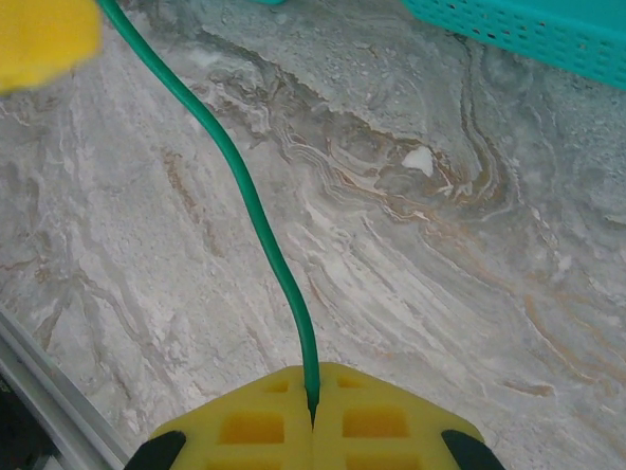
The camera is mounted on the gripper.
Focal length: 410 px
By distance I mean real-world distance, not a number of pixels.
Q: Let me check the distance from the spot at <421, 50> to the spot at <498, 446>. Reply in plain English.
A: As the crow flies, the spot at <421, 50> to the spot at <498, 446> is 10 in.
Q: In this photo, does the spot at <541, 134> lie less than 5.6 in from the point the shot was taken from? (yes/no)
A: No.
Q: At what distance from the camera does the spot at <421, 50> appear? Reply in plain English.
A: Measured from the camera, the spot at <421, 50> is 11 in away.
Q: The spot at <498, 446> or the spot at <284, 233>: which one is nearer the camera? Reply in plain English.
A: Between the spot at <498, 446> and the spot at <284, 233>, the lens is nearest to the spot at <498, 446>.
